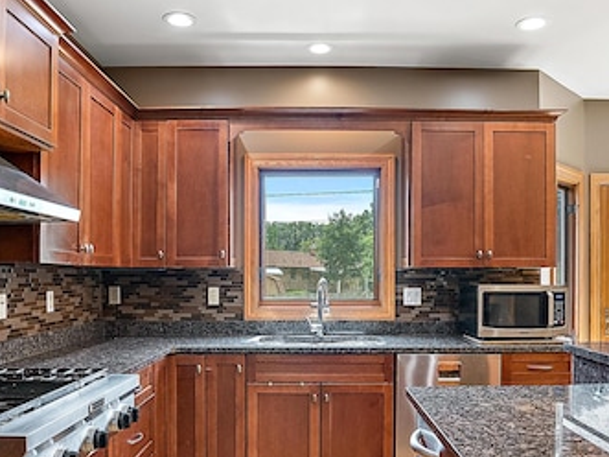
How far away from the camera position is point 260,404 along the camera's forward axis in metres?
3.15

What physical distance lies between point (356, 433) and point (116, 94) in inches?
88.6

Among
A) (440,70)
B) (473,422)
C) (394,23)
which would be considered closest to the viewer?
(473,422)

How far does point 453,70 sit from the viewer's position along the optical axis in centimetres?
384

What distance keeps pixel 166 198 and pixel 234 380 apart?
45.3 inches

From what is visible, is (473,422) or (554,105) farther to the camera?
(554,105)

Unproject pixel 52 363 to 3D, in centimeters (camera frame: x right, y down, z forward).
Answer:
(-114, 62, 262)

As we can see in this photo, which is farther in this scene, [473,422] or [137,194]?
[137,194]

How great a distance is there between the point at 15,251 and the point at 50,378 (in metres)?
0.59

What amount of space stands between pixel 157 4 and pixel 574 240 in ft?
10.3

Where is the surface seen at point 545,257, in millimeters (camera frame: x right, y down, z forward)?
(1457, 179, 3500)

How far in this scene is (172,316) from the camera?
375 centimetres

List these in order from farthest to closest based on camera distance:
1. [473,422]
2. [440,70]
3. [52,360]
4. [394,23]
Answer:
1. [440,70]
2. [394,23]
3. [52,360]
4. [473,422]

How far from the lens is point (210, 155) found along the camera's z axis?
11.6 ft

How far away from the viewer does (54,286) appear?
3.17m

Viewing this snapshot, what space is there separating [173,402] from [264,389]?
1.63ft

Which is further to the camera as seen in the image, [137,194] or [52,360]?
[137,194]

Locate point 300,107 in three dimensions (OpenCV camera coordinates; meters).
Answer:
(-0.02, -0.70, 3.56)

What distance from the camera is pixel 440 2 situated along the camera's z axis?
300 centimetres

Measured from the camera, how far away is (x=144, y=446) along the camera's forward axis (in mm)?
2684

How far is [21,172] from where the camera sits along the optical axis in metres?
2.18

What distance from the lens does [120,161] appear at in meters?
3.28

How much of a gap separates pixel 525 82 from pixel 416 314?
5.38 feet
